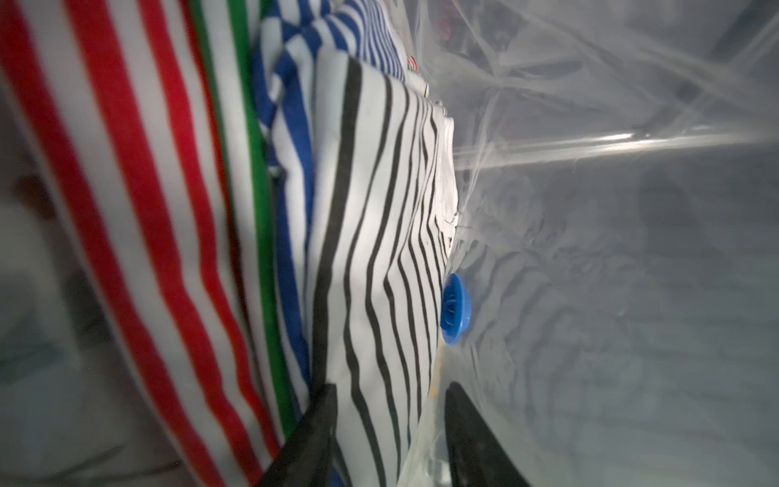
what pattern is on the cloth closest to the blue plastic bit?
It has thin black stripes on a white background.
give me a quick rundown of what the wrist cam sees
Several striped cloth items are bunched side by side on the left, with red, green, blue and black stripes among them. The right side is mostly a translucent, shiny plastic-looking surface with a small blue piece near the fabric. Two dark gripper fingers poke in at the bottom edge.
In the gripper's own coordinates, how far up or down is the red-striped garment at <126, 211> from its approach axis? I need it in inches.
2.8 inches up
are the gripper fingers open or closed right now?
They're open, with a clear gap between the two tips.
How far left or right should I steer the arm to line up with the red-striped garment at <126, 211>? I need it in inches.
1.9 inches to the left
